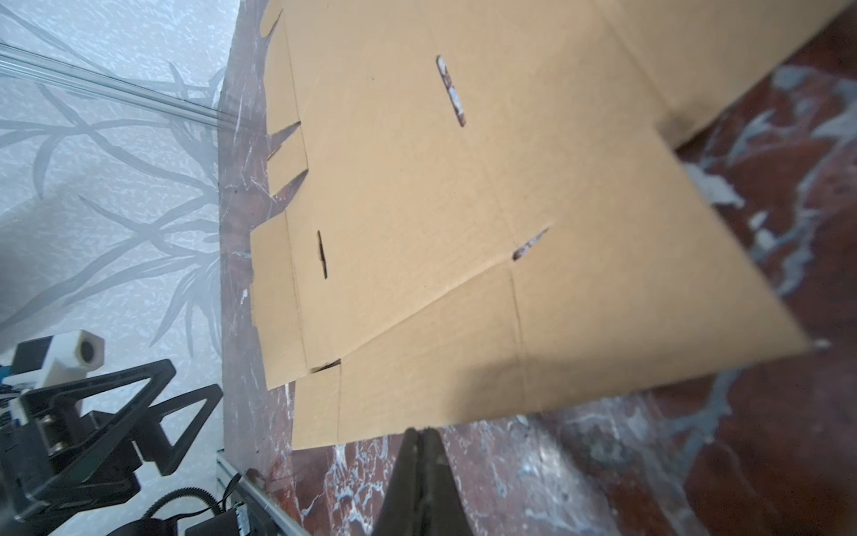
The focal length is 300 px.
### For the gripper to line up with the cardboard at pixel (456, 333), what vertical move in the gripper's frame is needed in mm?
11mm up

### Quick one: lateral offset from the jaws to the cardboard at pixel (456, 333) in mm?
15mm to the right

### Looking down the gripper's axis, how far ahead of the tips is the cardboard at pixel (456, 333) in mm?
~37mm

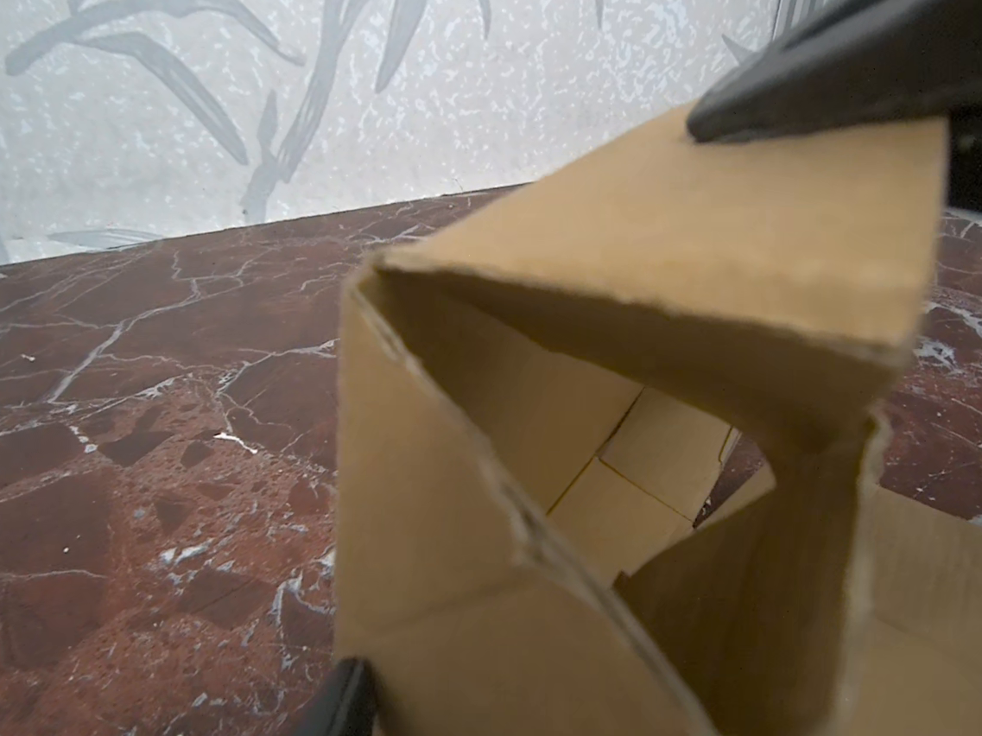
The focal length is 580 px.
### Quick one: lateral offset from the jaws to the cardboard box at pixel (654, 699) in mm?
15mm to the right

